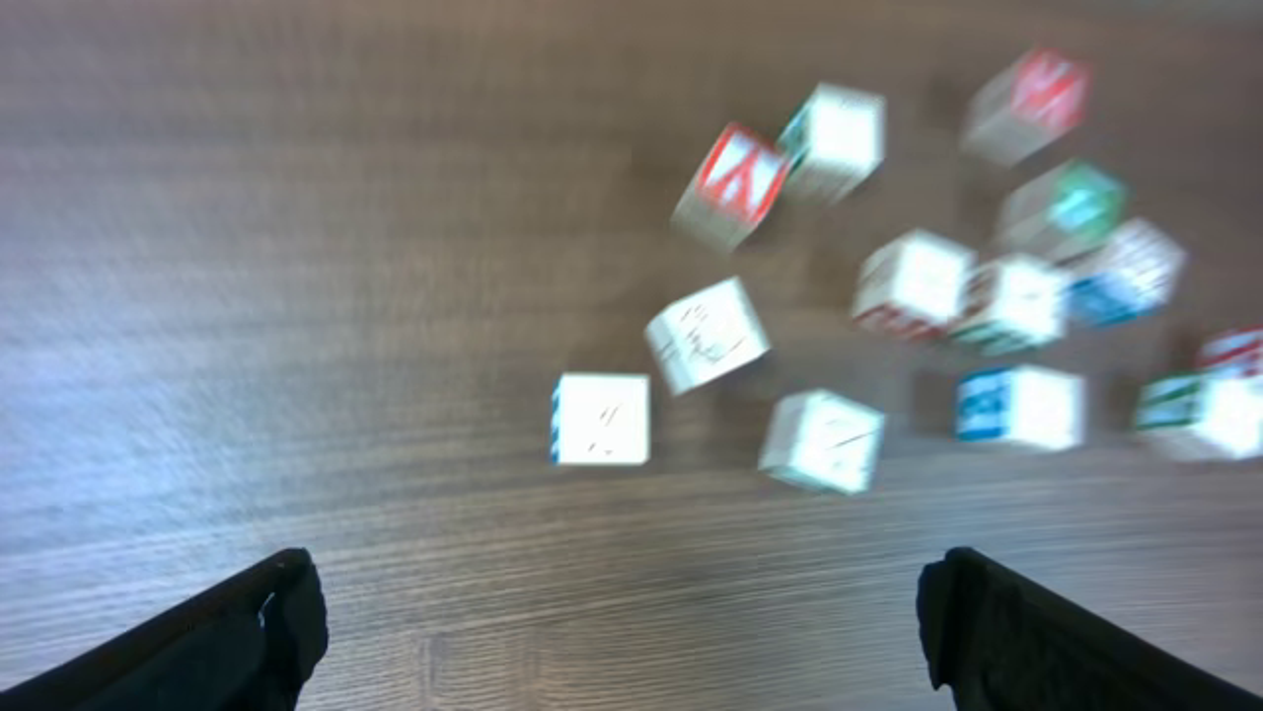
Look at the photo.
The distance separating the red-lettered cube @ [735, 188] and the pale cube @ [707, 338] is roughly 0.06 metres.
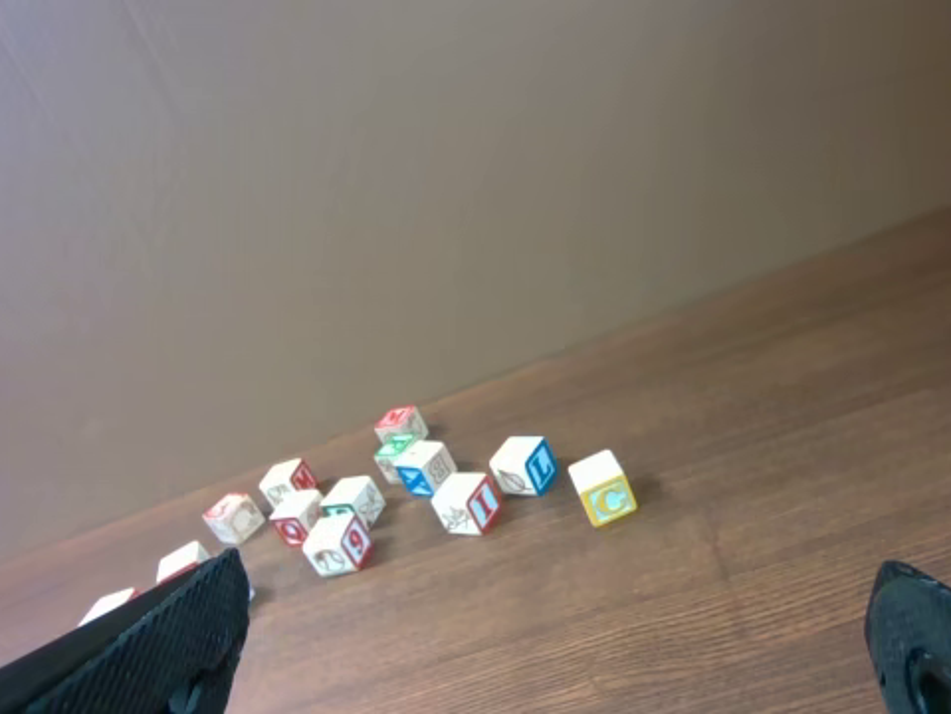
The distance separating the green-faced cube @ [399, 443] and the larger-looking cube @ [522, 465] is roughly 0.14 metres.
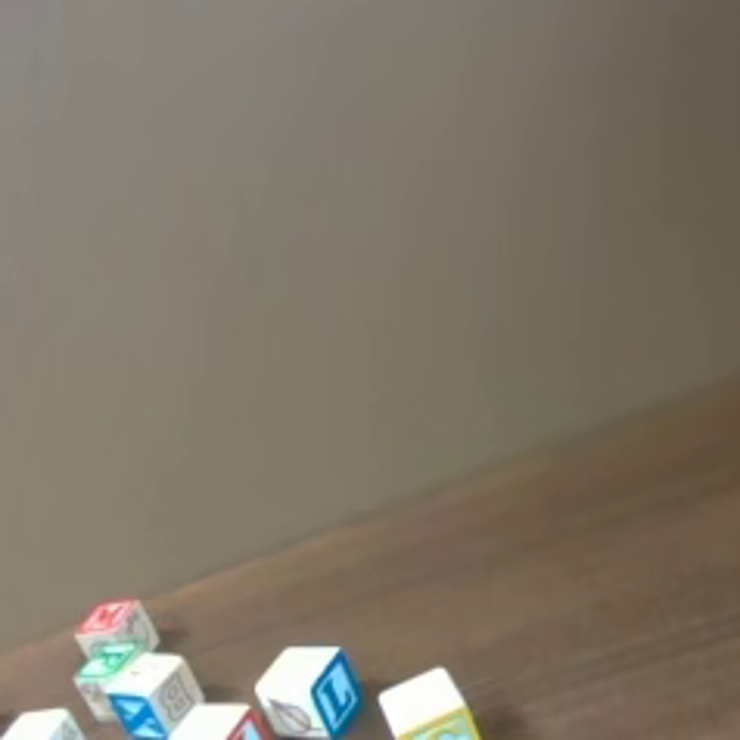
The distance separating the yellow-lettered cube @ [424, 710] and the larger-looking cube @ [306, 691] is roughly 0.07 metres.
